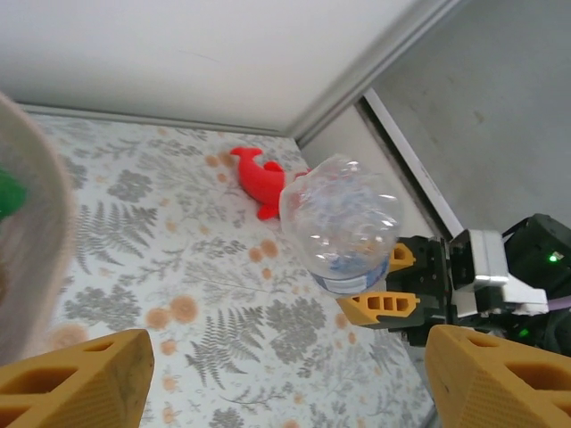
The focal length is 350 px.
Please verify whether the lens is less than 210 mm from the spot at pixel (74, 310). True or false?
Answer: False.
Which is further off, the spot at pixel (392, 199) or the spot at pixel (279, 53)?
Answer: The spot at pixel (279, 53).
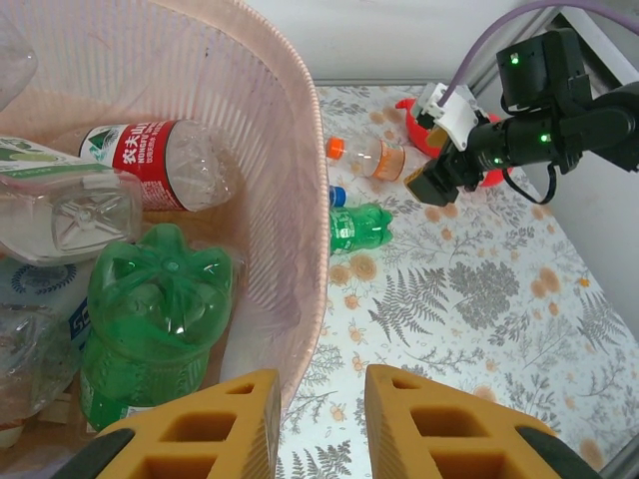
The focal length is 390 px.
Please verify whether the lens is less than 300 mm from the spot at pixel (570, 337). True or false?
Answer: False.
Which is further off, the spot at pixel (602, 241) or the spot at pixel (242, 184)?
Answer: The spot at pixel (602, 241).
